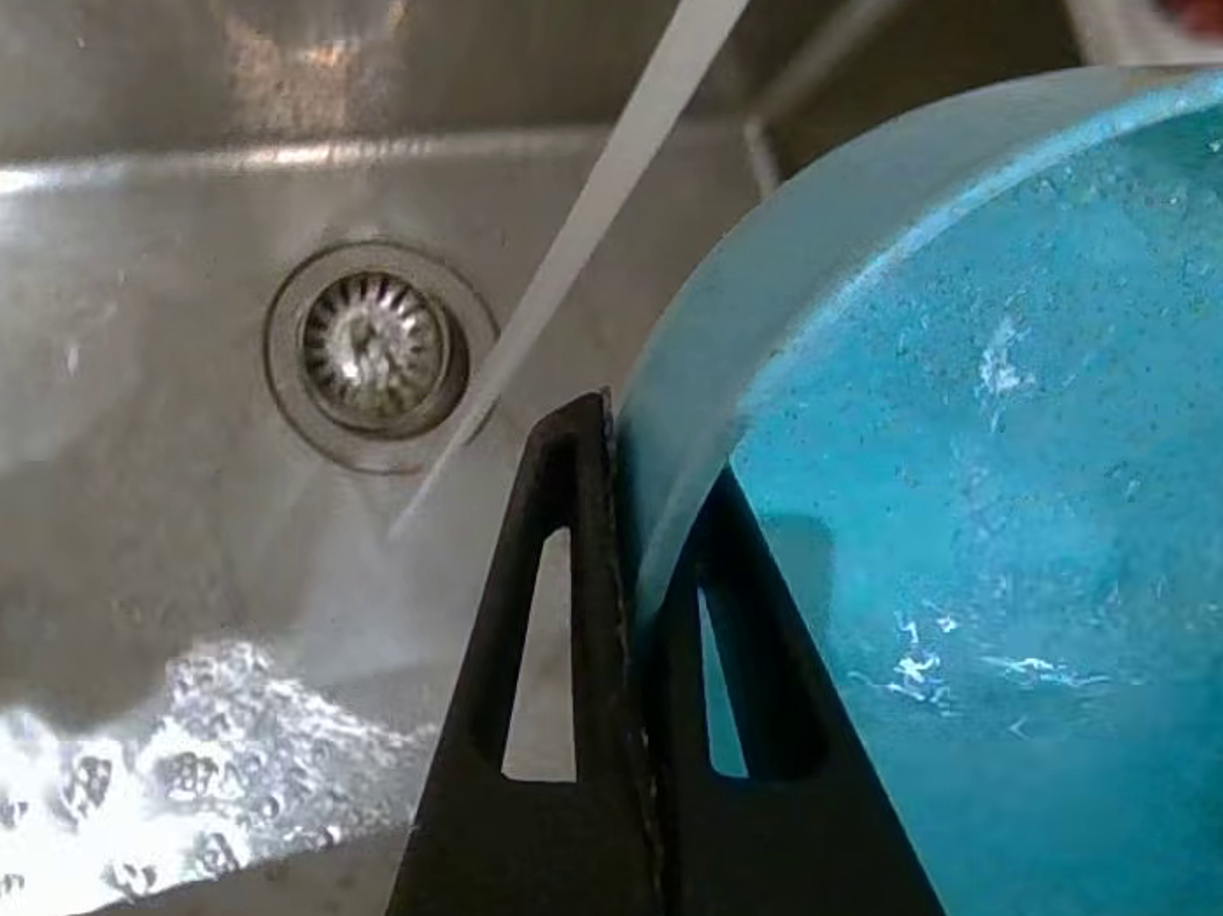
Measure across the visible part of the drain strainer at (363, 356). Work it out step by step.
True size ≈ 10.7 cm
Opposite edges: (317, 449), (417, 252)
Size in pixels = √((417 − 317)² + (449 − 252)²) = 221 px
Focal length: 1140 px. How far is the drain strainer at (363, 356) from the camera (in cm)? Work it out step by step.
Distance = focal length × true size ÷ size in pixels = 1140 × 10.7 ÷ 221 = 55.2 cm
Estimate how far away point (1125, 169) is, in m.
0.126
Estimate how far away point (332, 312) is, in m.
0.528
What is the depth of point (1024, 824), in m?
0.145
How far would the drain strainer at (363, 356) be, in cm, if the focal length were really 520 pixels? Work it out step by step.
Distance = focal length × true size ÷ size in pixels = 520 × 10.7 ÷ 221 = 25.2 cm
